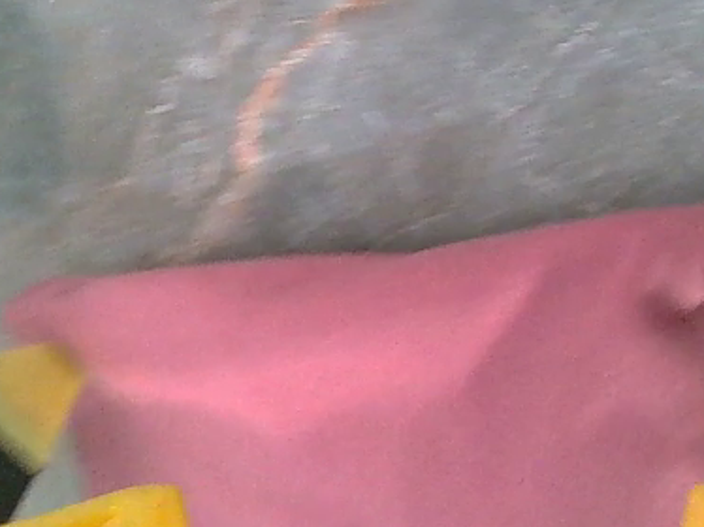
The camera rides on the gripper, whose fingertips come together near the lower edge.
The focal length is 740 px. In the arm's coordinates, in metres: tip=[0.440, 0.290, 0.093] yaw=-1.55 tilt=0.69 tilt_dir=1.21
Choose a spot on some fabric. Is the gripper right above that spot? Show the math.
Fabric: at (437, 454)
Going straight down, the gripper lands at: (599, 393)
Offset right in the picture ≈ -0.033 m
Offset up in the picture ≈ -0.021 m
Picture right, in the arm's axes = (cos(yaw), sin(yaw)) = (cos(-1.55), sin(-1.55)) = (0.021, -1.000)
Picture up, in the arm's axes = (-sin(yaw), cos(yaw)) = (1.000, 0.021)
Move = offset right × picture right + offset up × picture up = -0.033 × (0.021, -1.000) + (-0.021) × (1.000, 0.021) = (-0.022, 0.033) m
Target = tip + move = (0.440, 0.290) + (-0.022, 0.033) = (0.418, 0.323) m
Length of the move = √((-0.022)² + 0.033²) = 0.040 m
Lined up (within 0.02 m)? 0.040 ≥ 0.02, so no
